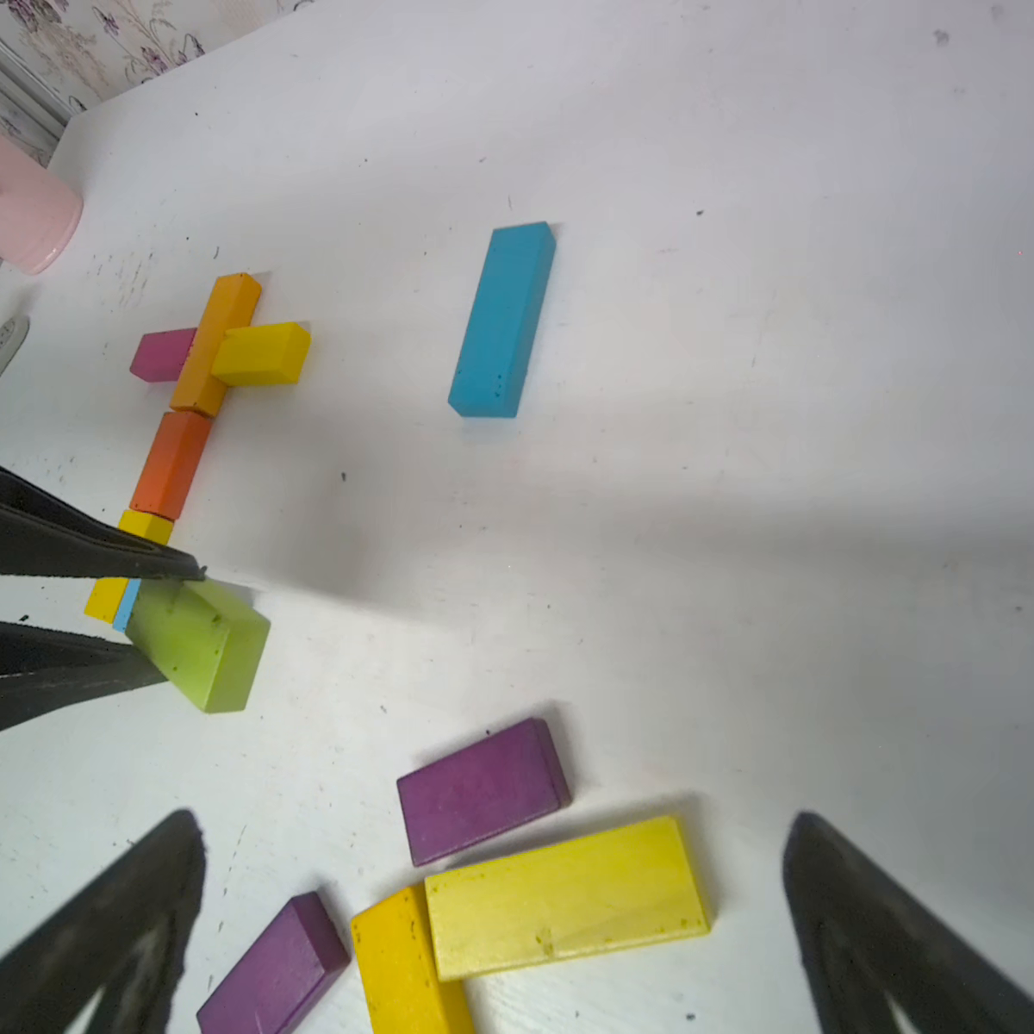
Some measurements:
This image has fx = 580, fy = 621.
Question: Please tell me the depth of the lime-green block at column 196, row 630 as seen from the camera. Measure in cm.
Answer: Maybe 19.6 centimetres.

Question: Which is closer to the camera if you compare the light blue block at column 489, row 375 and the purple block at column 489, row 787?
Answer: It looks like the purple block is nearer.

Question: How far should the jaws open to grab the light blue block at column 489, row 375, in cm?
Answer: roughly 3.1 centimetres

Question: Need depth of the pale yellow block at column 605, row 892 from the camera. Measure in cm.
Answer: It's about 17.6 centimetres away.

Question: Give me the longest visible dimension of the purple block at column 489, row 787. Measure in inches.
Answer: Best guess, 2.4 inches.

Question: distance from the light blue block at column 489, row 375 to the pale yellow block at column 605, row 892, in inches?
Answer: Best guess: 7.3 inches.

